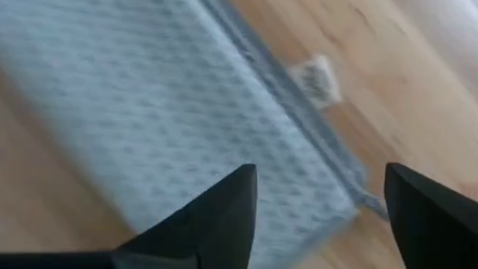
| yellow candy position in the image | No yellow candy in view. |
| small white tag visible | YES. |
